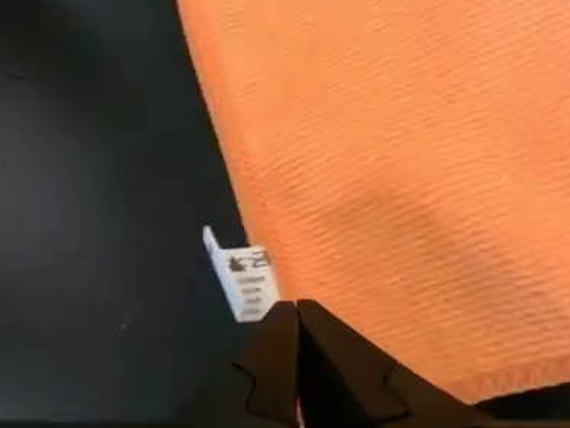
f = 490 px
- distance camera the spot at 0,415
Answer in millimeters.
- 173 millimeters
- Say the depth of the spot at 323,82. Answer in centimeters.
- 14.7 centimeters
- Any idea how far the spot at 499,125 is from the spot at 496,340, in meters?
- 0.053 meters
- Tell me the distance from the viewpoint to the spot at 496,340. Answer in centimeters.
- 11.8 centimeters
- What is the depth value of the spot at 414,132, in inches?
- 5.3 inches
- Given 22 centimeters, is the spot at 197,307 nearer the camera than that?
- yes
